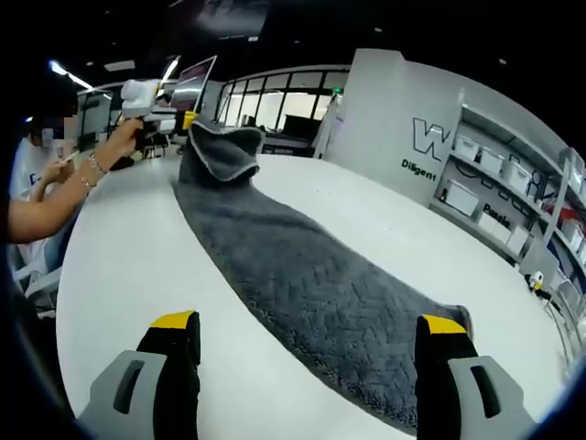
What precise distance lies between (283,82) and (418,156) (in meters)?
3.75

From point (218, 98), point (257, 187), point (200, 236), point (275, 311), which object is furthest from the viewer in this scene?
point (218, 98)

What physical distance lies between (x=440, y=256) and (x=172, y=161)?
33.07 inches

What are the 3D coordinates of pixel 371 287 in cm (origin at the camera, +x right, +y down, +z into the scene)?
(8.4, 7.3, 22.1)

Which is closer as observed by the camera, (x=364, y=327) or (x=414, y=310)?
(x=364, y=327)

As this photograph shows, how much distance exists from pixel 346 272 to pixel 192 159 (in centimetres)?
38.4

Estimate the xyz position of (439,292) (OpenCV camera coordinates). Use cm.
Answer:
(22.5, 10.8, 25.0)

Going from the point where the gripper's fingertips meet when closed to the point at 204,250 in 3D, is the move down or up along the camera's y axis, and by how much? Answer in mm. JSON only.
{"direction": "up", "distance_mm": 26}

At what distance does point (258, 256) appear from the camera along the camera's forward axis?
22.7 centimetres

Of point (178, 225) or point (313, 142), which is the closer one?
point (178, 225)

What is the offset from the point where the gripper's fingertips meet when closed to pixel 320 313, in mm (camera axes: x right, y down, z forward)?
(5, 26, 44)

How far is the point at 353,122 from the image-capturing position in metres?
2.46

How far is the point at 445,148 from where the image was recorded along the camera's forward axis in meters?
1.85

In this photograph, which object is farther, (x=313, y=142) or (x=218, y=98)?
(x=218, y=98)

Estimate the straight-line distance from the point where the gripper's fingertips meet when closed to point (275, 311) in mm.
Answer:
56

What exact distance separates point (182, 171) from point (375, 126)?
268.9 centimetres

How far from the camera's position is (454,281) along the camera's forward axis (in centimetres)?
28.9

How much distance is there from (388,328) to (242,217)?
0.825 feet

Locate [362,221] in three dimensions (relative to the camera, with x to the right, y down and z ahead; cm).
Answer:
(13.5, -1.4, 42.8)

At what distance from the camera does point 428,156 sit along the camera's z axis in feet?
6.65

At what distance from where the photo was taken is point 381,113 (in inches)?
87.39

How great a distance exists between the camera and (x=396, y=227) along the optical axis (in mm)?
455

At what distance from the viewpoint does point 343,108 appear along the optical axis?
2.46m

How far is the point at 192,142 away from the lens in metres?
0.33

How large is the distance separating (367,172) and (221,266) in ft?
8.98

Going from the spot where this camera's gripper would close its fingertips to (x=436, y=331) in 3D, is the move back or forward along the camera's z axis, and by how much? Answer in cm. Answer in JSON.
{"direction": "back", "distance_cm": 5.4}

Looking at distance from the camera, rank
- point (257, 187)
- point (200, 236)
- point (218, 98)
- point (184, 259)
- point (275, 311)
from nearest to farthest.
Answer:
point (275, 311), point (184, 259), point (200, 236), point (257, 187), point (218, 98)
